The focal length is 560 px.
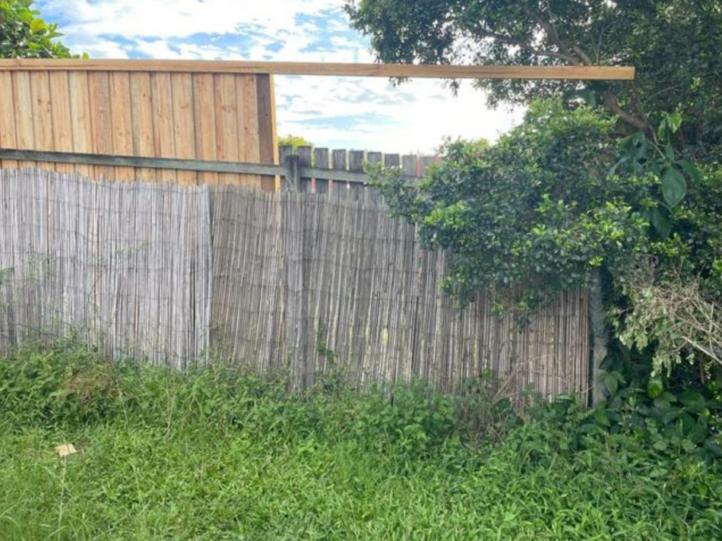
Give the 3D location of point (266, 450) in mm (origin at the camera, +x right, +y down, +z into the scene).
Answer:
(-623, 1184, 3718)

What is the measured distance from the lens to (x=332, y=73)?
439cm

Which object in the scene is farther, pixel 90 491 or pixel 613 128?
pixel 613 128

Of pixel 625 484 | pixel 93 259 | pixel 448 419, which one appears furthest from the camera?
pixel 93 259

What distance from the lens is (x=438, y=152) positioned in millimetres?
3749

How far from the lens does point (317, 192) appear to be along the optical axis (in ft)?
15.4

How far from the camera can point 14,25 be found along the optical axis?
22.8ft

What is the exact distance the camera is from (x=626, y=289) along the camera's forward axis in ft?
11.2

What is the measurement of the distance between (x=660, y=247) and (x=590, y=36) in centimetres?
186

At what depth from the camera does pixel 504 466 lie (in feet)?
10.9

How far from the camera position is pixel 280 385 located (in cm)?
426

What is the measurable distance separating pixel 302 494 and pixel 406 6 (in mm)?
3407

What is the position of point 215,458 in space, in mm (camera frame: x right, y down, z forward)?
(-932, 1205, 3615)

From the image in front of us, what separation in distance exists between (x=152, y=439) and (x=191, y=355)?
923mm

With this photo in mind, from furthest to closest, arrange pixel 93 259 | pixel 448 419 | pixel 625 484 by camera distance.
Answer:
pixel 93 259 > pixel 448 419 > pixel 625 484

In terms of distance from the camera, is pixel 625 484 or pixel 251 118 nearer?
pixel 625 484

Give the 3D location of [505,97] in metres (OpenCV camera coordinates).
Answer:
(1.22, -1.47, 4.79)

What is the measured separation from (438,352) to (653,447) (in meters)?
1.45

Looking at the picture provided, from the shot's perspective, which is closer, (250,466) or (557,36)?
(250,466)

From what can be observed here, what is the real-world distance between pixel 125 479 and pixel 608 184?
3.45 metres

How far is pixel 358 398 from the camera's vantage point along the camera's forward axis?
13.5 feet

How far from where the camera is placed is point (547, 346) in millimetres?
3885

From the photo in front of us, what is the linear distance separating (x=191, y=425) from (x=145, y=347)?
1.11 metres
